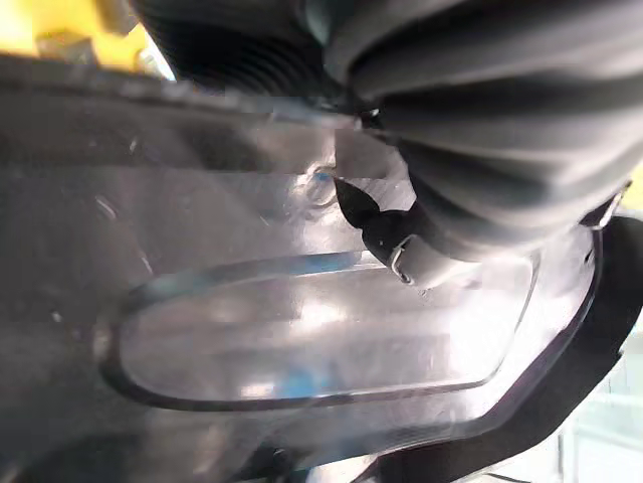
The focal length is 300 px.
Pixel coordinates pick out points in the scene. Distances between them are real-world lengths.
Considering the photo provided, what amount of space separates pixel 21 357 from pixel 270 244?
78 mm

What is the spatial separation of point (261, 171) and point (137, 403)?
9.0cm

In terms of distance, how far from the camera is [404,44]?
0.041 metres

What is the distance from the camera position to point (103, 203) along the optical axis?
0.269 ft

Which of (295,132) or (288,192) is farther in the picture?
(288,192)

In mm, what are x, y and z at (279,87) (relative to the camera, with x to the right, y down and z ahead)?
(-10, -34, 64)

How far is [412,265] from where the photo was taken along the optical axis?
7.9 centimetres

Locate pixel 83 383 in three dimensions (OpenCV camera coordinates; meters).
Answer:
(-0.078, 0.043, 0.096)

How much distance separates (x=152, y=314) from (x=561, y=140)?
0.110 m

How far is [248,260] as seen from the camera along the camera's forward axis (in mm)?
102

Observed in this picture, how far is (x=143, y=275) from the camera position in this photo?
0.305 feet

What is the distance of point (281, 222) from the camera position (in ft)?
0.331

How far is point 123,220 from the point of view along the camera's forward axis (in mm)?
85

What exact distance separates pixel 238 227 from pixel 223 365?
0.053 metres

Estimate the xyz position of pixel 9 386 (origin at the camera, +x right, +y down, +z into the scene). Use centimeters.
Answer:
(-9.5, 4.1, 8.9)

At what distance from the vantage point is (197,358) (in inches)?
4.26

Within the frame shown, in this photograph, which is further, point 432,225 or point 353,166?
point 353,166

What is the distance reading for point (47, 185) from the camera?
0.251ft

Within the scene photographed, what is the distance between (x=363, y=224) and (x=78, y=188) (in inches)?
3.17

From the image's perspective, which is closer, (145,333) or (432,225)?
(432,225)

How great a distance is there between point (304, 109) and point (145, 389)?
10.5 centimetres
